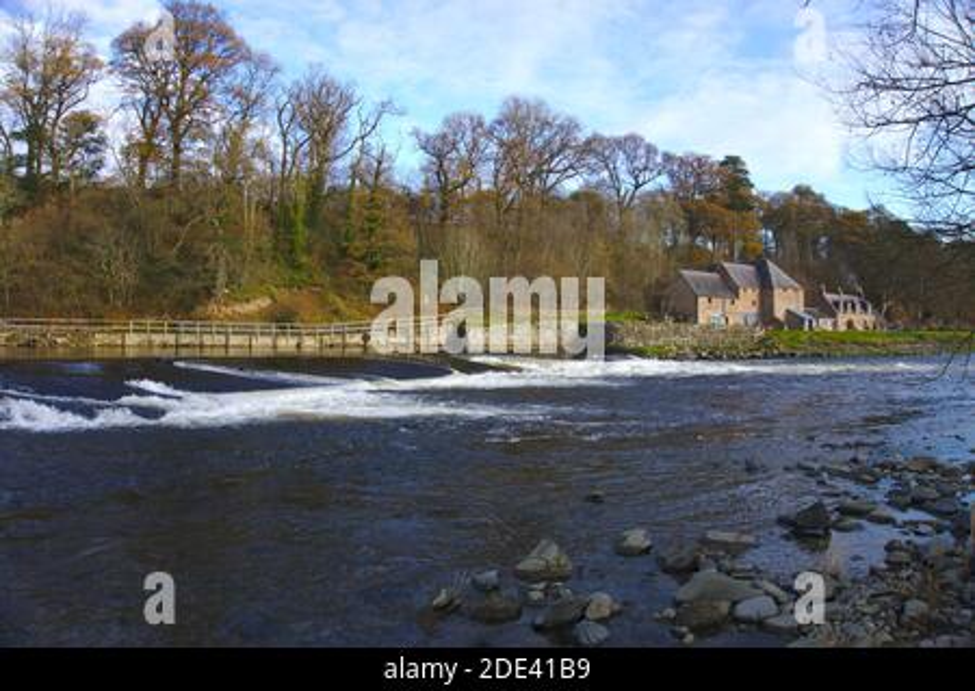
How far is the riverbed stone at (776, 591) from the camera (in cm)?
673.6
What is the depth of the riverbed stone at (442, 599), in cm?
673.0
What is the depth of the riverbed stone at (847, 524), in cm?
910.9
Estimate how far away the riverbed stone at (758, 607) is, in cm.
634.4
